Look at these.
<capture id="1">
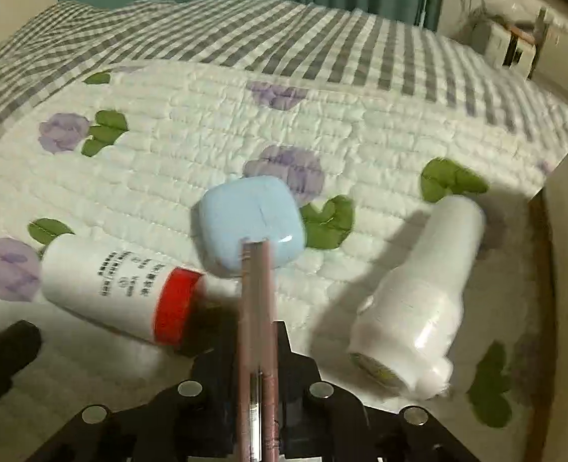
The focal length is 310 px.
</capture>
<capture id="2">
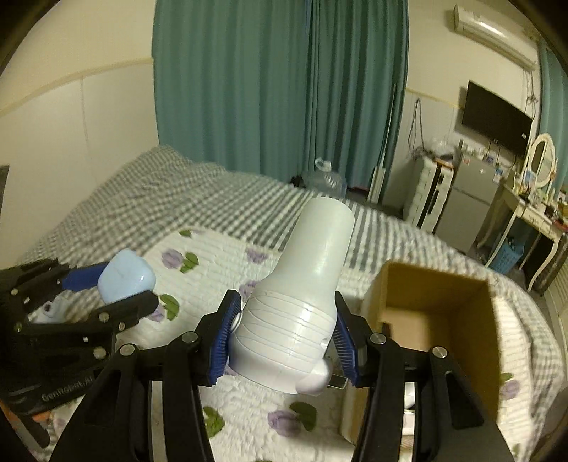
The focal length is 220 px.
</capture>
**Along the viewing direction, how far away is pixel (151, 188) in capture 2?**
It's roughly 0.513 meters from the lens.

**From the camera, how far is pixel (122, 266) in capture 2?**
Depth: 0.113 meters.

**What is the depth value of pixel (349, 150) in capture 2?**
Pixel (349, 150) in capture 2 sits about 1.920 meters away.

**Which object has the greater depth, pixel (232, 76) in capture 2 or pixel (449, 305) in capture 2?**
The farther one is pixel (232, 76) in capture 2.

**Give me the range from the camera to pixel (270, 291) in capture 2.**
About 0.085 meters from the camera.

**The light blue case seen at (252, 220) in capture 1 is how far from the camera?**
Approximately 0.141 meters.

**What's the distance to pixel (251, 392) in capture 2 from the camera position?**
The depth is 0.227 meters.

